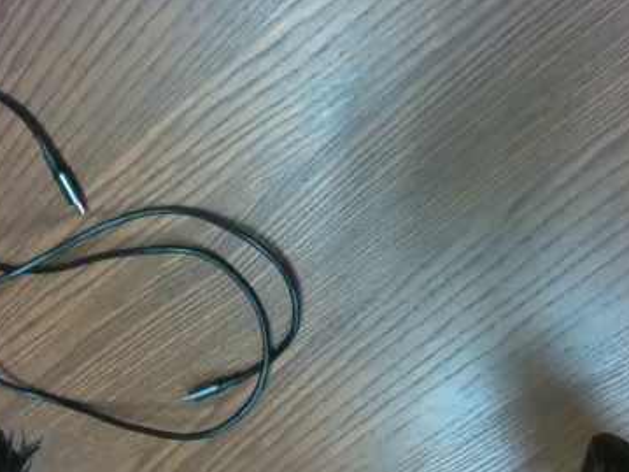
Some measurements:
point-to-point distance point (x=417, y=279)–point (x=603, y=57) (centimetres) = 15.6
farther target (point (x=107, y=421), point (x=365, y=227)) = point (x=107, y=421)
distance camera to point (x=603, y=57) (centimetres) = 29.9
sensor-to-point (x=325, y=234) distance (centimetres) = 34.6
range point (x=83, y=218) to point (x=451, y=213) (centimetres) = 23.1
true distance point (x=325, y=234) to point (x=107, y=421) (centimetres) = 21.6
